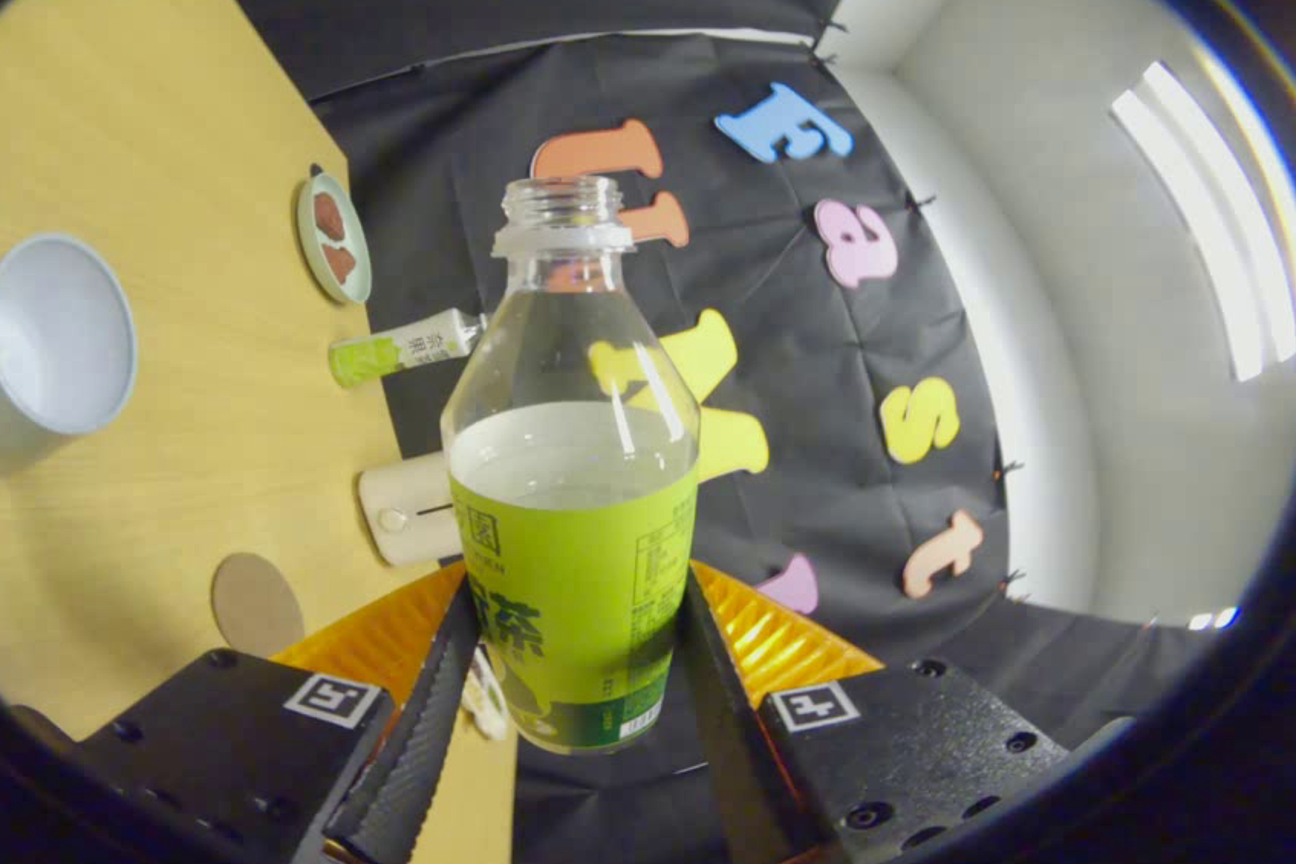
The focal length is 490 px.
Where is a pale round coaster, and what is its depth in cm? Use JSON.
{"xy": [257, 610], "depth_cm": 27.3}
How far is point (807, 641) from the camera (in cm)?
8.7
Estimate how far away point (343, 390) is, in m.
0.636
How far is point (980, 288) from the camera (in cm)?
100.8
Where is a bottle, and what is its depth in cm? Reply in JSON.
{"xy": [569, 412], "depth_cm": 9.7}
